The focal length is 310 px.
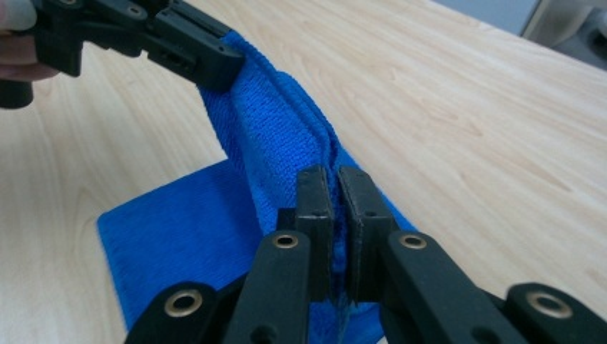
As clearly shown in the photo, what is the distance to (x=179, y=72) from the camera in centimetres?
14.6

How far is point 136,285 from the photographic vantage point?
0.578 ft

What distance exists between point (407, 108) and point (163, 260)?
0.231 m

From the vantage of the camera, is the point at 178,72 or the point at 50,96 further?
the point at 50,96

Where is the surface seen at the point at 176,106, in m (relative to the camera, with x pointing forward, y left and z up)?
(0.284, 0.115, 0.059)

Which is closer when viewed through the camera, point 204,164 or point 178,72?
point 178,72

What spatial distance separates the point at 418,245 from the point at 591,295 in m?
0.184

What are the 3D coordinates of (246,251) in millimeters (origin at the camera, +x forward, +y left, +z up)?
(190, 34, -49)

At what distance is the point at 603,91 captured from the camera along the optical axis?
0.299 m

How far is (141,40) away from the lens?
0.132m

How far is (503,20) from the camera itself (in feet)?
4.139

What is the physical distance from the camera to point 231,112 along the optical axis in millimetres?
155

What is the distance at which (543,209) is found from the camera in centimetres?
21.2

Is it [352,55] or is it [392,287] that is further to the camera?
[352,55]

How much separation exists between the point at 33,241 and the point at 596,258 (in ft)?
1.155

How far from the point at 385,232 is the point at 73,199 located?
0.760 feet

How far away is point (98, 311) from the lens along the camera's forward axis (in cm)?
17.0
